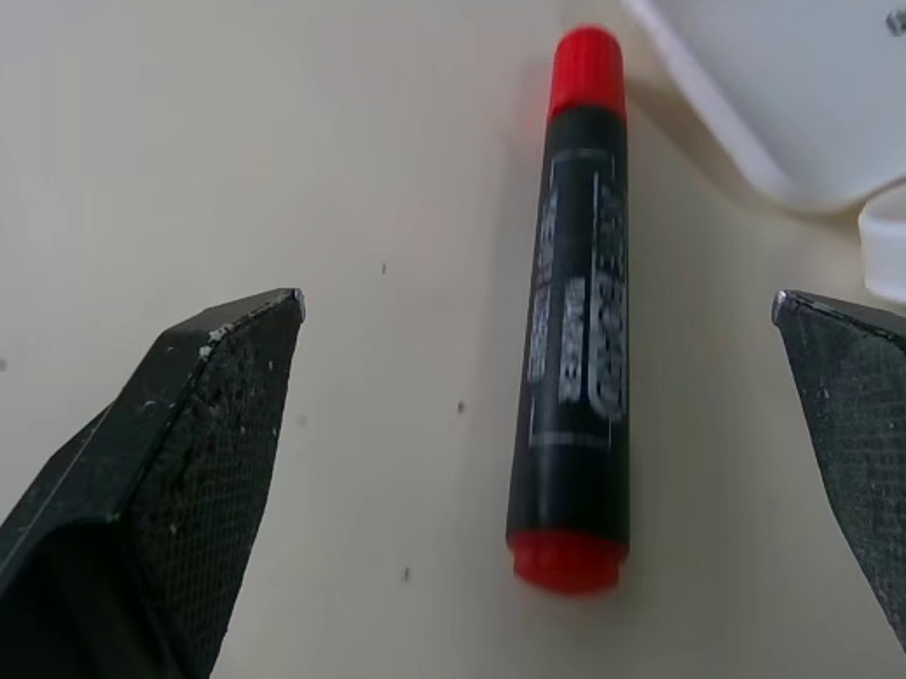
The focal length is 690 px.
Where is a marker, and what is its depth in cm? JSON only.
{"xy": [569, 482], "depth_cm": 10.9}
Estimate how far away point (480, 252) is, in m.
0.146
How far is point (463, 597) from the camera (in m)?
0.108
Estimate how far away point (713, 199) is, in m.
0.158
